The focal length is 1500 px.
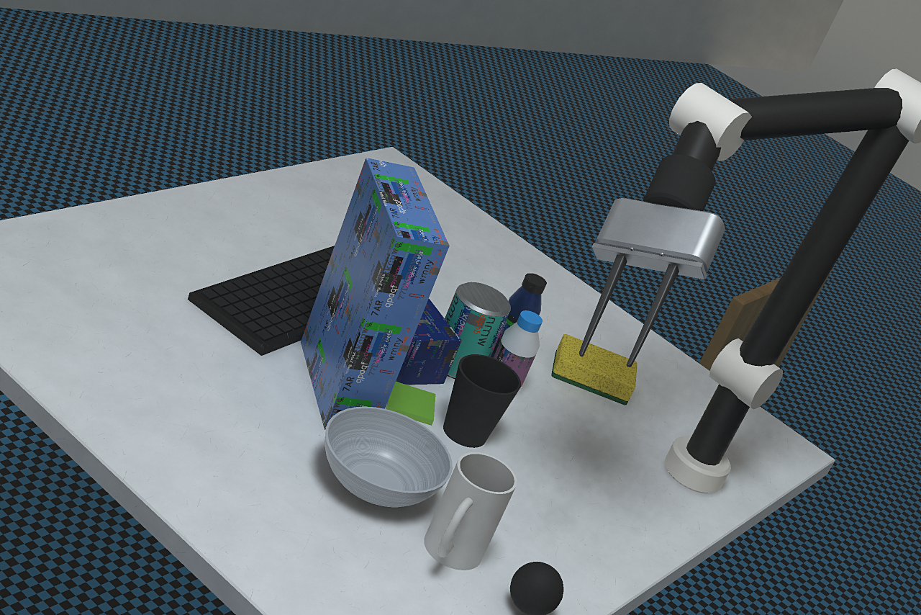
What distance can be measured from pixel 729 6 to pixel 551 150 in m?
1.72

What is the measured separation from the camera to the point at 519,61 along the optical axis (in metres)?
5.73

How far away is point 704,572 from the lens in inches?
131.11

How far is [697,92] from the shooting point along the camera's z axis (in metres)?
1.63

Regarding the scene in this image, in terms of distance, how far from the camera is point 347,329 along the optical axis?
1719 mm

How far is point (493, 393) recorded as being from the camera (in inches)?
69.25

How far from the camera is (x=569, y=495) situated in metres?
1.80

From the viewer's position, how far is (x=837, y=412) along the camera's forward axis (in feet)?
13.78

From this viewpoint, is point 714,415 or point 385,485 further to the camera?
point 714,415

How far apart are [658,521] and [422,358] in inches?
13.77

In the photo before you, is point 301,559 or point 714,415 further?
point 714,415

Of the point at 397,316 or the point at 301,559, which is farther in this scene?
the point at 397,316

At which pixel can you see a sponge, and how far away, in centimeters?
(594, 370), 200.9 centimeters

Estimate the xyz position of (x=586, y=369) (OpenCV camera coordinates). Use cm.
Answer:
(16.8, 8.2, 200.8)

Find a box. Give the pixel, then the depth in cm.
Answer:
(373,289), 165.8 cm

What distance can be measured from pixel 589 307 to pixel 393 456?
0.60m

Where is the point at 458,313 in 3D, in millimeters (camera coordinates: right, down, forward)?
(-2, 8, 1893)

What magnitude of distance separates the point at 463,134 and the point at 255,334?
10.450 feet

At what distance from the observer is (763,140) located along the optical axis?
5.94 m
